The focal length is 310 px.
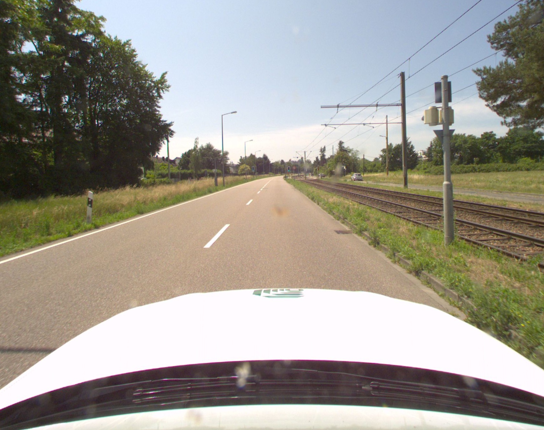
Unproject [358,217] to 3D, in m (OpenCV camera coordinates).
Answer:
(2.69, 0.05, 9.83)

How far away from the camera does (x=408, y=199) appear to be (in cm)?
1967

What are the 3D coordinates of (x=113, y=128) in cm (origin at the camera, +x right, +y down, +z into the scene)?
(-1594, -863, 3054)

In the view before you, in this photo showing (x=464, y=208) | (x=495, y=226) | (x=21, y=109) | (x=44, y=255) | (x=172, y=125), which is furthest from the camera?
(x=172, y=125)

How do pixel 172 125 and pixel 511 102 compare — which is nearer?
pixel 511 102

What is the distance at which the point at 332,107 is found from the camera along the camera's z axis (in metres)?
26.4

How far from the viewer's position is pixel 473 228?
389 inches

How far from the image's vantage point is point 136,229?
939 cm

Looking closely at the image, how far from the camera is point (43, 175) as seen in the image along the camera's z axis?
26.9 meters

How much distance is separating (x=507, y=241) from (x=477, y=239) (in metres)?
0.69

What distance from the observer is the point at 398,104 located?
25601 millimetres

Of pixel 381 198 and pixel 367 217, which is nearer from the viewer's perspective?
pixel 367 217

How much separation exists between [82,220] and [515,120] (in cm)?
2376

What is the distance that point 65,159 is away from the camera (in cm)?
2909

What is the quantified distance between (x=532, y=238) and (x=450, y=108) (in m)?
4.42

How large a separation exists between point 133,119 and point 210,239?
3066 centimetres

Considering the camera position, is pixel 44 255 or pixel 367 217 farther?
pixel 367 217

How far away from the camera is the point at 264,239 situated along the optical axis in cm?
747

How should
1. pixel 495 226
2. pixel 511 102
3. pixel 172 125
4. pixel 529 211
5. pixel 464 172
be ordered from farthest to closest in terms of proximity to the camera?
pixel 464 172
pixel 172 125
pixel 511 102
pixel 529 211
pixel 495 226

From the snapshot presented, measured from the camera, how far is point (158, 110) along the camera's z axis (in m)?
34.9

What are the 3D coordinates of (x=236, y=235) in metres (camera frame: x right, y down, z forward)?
(-0.90, 0.48, 7.96)

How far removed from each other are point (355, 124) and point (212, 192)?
1369 cm

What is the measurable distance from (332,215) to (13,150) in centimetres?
2280
